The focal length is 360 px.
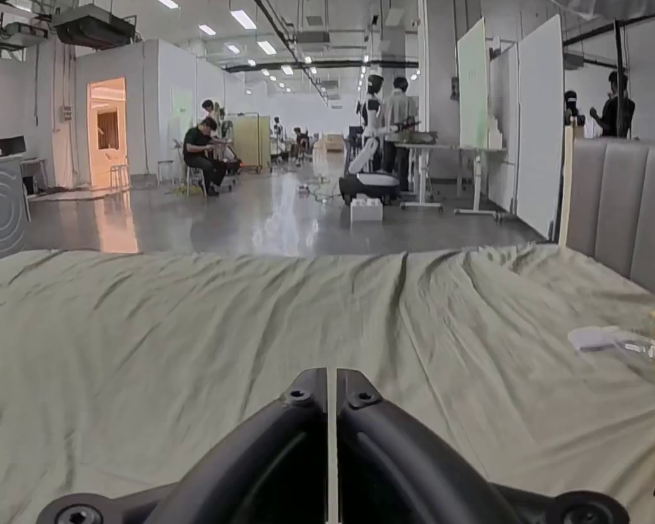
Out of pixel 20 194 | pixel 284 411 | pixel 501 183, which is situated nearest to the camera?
pixel 284 411

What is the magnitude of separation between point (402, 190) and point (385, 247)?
6.090 feet

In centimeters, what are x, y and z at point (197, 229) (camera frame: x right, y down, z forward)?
(-133.4, -31.2, 353.2)

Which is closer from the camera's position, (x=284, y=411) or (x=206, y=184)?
(x=284, y=411)

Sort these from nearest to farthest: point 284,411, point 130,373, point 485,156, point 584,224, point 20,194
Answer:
point 284,411
point 130,373
point 584,224
point 20,194
point 485,156

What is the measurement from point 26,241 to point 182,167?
4.75m

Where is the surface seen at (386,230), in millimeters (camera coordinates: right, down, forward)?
(539, -285, 3247)

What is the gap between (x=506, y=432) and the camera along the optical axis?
0.38m

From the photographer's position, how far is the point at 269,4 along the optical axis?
629.8 centimetres

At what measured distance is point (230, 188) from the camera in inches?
217.62

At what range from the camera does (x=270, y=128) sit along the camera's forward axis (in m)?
6.81

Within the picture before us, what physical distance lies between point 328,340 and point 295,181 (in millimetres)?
5618

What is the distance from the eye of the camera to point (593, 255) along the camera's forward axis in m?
0.85

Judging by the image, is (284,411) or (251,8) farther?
(251,8)

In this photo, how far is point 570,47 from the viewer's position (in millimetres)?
6677

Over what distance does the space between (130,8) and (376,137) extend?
20.001ft

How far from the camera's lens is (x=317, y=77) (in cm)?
676.5

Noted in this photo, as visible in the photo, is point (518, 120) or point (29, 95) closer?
point (518, 120)

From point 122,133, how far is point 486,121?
6.73 m

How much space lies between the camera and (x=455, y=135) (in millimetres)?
5298

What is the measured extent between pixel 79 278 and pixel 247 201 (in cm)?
402.5

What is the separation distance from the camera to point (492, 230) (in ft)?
10.09

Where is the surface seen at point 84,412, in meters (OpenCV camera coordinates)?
(-0.326, 0.213, 0.393)
